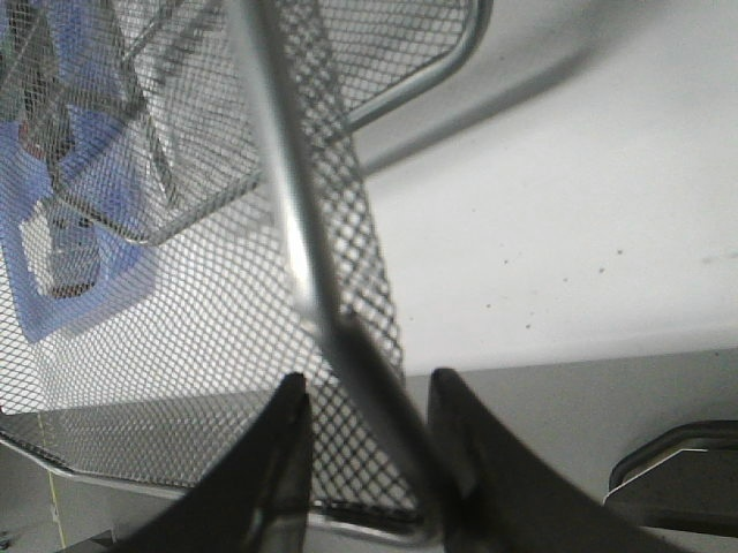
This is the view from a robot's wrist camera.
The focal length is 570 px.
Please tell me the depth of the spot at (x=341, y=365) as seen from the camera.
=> about 7.1 cm
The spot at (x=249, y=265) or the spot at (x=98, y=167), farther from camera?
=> the spot at (x=98, y=167)
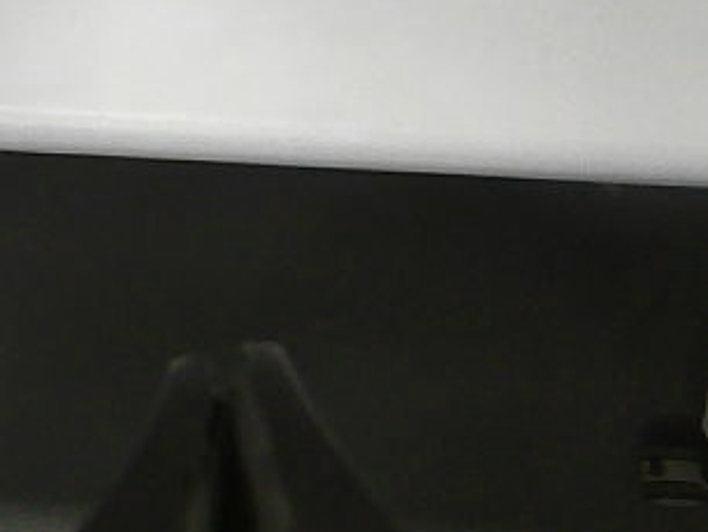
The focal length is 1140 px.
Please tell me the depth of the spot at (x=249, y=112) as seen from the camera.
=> about 39.2 cm
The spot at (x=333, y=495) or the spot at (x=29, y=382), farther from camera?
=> the spot at (x=29, y=382)
